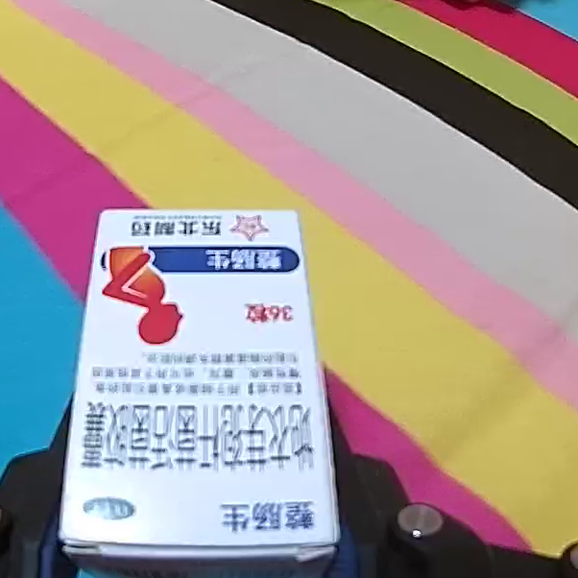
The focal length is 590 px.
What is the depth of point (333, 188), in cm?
21.0
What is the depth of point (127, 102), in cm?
25.0
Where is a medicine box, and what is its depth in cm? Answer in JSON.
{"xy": [204, 375], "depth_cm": 9.7}
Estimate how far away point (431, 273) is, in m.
0.185
